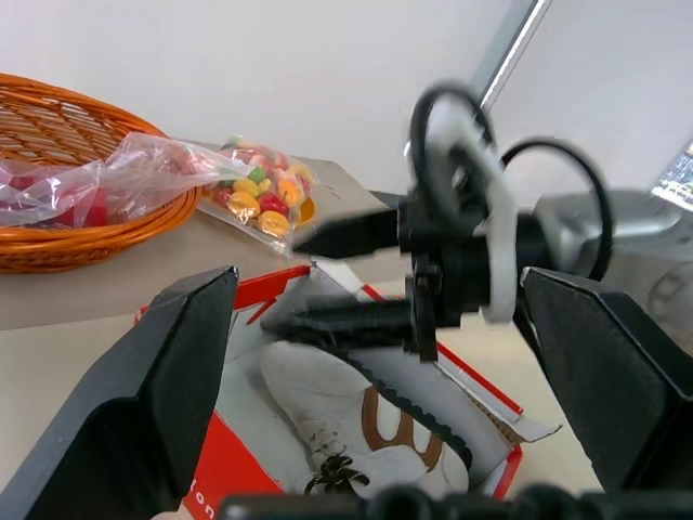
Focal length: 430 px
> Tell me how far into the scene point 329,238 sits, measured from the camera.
0.245 m.
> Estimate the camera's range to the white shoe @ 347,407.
0.263 m.
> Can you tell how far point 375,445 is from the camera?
0.250 m.
